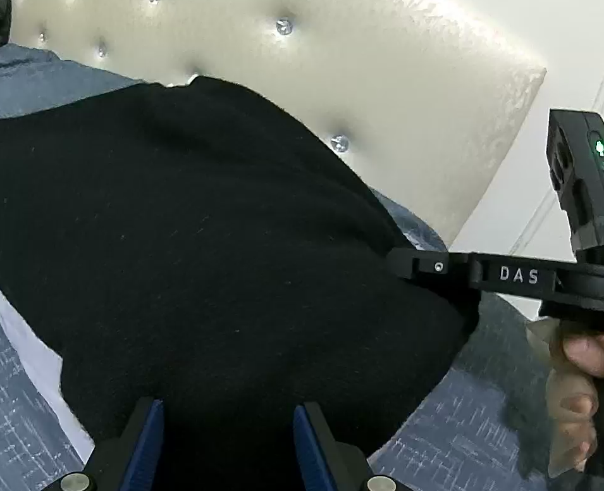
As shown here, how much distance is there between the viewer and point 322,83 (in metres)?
0.376

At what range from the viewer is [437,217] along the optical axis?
386mm

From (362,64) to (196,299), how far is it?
306 mm

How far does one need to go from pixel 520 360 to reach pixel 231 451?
257 mm

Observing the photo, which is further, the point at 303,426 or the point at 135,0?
the point at 135,0

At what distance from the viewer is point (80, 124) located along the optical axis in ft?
0.673

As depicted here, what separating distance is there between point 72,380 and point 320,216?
15.3 centimetres

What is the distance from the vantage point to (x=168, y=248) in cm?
15.3

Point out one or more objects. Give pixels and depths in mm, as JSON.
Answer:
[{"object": "headboard", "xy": [257, 2], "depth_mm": 360}, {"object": "black garment", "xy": [199, 254], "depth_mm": 158}]

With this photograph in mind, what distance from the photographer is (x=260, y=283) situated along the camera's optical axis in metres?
0.160

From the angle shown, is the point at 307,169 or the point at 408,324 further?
the point at 307,169

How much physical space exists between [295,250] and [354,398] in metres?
0.078

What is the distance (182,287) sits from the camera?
14.2 cm

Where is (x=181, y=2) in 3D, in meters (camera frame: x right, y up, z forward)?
(-0.127, 0.306, 0.392)

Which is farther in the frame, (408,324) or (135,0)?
(135,0)

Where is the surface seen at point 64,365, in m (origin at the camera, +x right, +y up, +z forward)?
(-0.084, -0.041, 0.114)

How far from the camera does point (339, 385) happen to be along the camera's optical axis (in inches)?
5.38

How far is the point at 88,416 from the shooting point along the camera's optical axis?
0.340 feet
